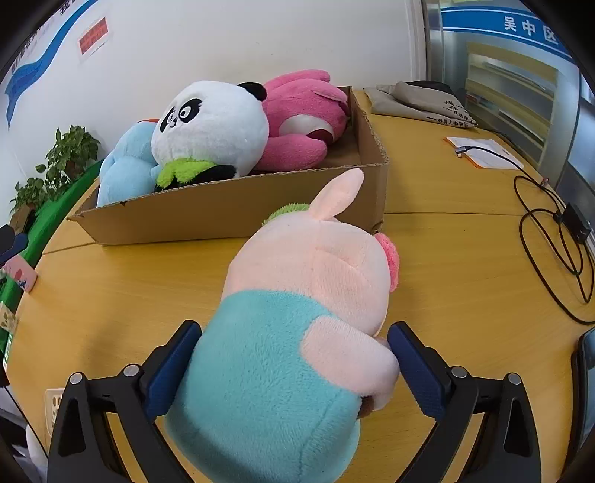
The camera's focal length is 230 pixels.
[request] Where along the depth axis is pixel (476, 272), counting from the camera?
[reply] It's 17.3 centimeters away.
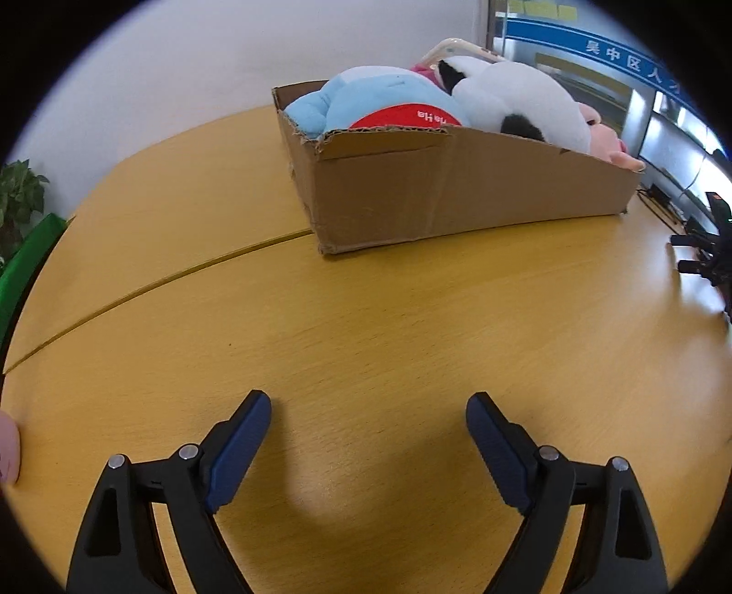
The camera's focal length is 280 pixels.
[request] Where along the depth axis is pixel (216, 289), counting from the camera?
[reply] It's 16.9 centimeters away.
